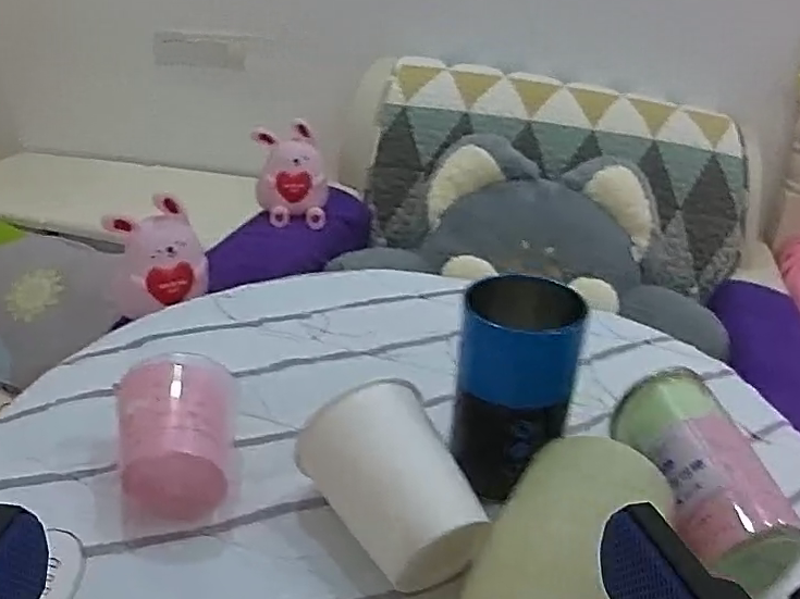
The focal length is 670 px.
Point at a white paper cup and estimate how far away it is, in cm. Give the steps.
Position in the image: (390, 496)
Endpoints: (342, 521), (448, 454)
Apparent span = √((448 - 342)² + (521 - 454)²) = 125 px
Physical span ≈ 5.8 cm
Depth = focal length × physical span / apparent span = 670 × 5.8 / 125 = 31.1 cm
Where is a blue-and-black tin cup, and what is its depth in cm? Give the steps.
Position in the image: (517, 387)
Endpoints: (455, 383), (572, 396)
Apparent span = √((572 - 455)² + (396 - 383)²) = 118 px
Physical span ≈ 5.9 cm
Depth = focal length × physical span / apparent span = 670 × 5.9 / 118 = 33.5 cm
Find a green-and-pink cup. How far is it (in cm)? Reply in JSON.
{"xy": [716, 476], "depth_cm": 27.2}
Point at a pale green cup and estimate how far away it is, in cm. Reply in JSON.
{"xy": [558, 569], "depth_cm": 23.0}
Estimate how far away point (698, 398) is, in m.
0.326
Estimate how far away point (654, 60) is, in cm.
106.3
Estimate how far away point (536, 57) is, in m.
1.157
